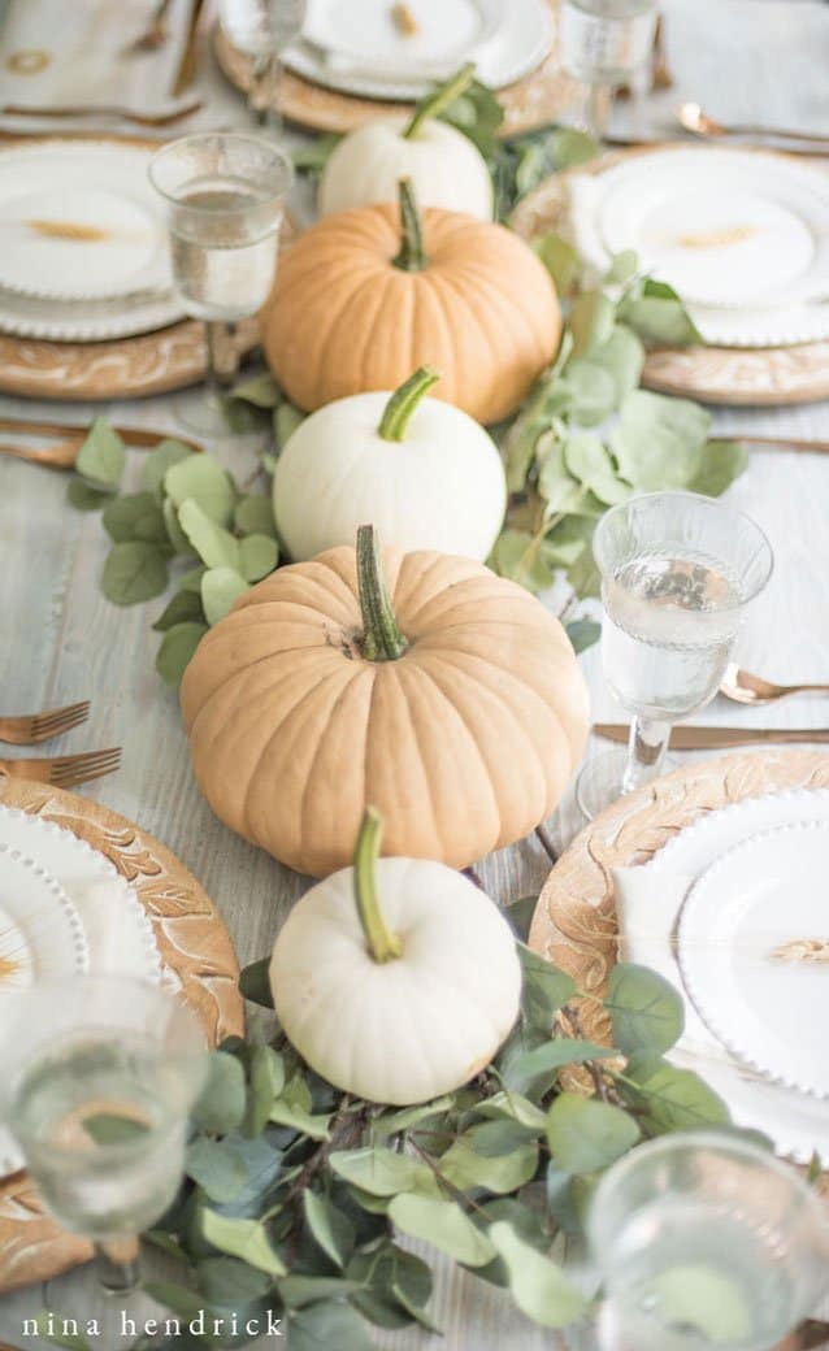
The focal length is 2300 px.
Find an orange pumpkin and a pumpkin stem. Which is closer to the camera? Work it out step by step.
Orange pumpkin: at (385, 709), depth ≈ 115.4 cm
Pumpkin stem: at (368, 890), depth ≈ 101.8 cm
Depths: 101.8 < 115.4
Closer to the camera: pumpkin stem
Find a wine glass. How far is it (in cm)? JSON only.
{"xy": [668, 621], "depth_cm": 116.6}
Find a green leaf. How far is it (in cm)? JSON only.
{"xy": [489, 1168], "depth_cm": 105.0}
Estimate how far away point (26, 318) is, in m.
1.582
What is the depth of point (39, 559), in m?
1.440
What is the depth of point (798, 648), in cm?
138.8
